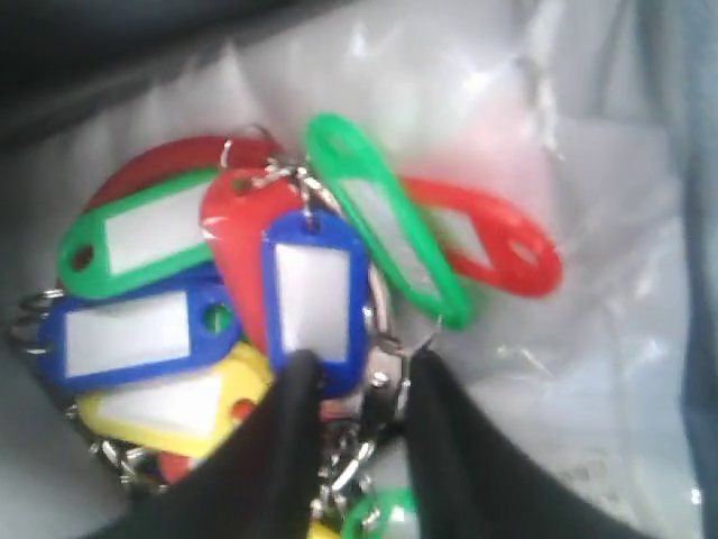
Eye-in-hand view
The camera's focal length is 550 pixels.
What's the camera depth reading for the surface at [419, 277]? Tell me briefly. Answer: Roughly 105 mm from the viewpoint.
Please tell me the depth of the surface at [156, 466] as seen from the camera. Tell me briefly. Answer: Approximately 119 mm.
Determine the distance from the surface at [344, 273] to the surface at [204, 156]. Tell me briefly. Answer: roughly 40 mm
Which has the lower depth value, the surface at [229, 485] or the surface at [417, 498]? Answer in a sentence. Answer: That's the surface at [229, 485].
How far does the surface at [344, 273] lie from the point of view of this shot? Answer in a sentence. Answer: Its depth is about 103 mm.
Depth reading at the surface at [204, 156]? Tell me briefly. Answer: Roughly 115 mm from the viewpoint.
